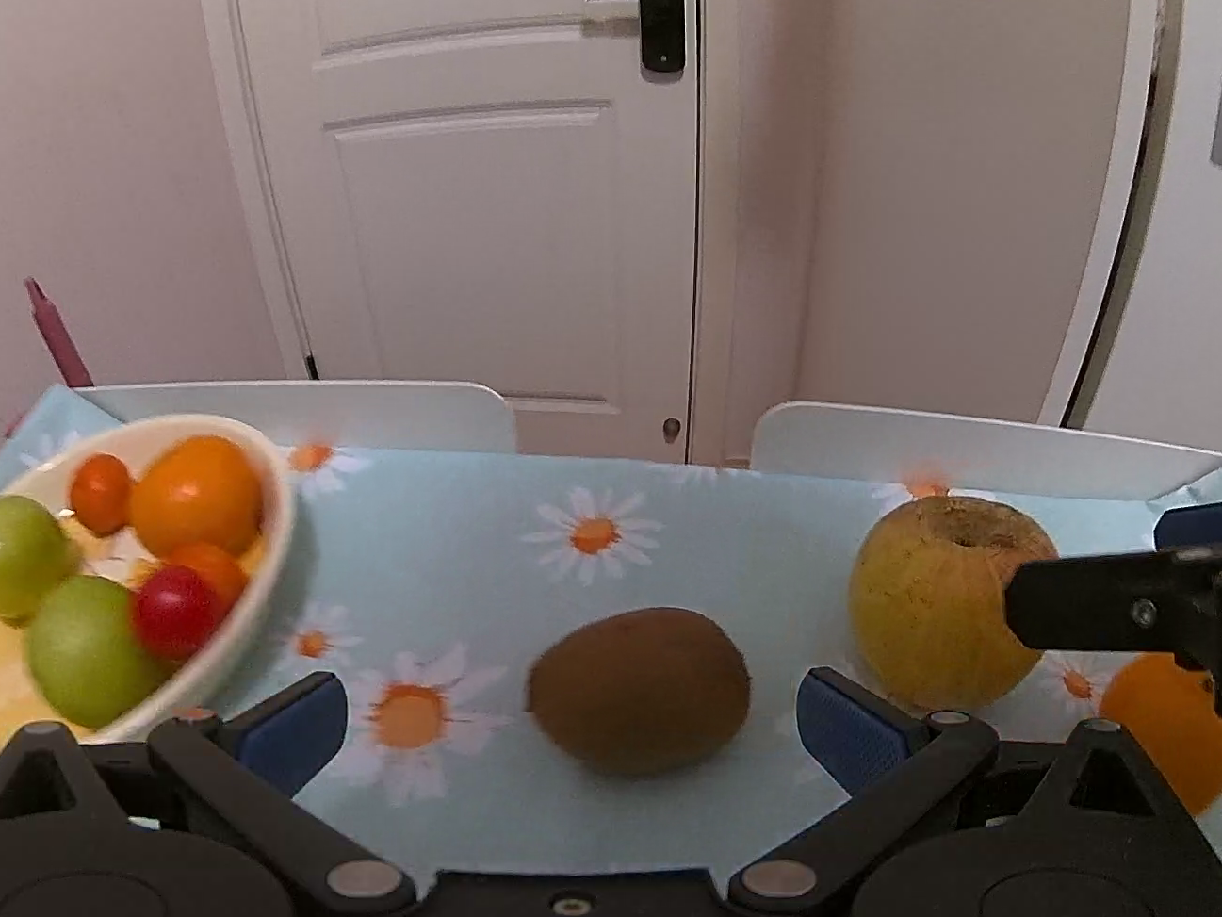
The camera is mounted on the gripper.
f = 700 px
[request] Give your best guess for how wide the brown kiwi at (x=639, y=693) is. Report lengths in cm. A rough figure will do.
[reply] ~6 cm
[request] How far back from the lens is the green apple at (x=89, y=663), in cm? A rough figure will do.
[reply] ~18 cm
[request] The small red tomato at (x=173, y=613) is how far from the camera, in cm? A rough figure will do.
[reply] ~19 cm
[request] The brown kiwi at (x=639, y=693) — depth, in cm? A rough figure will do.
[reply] ~18 cm
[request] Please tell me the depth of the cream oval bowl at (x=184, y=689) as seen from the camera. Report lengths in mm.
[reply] ~186 mm
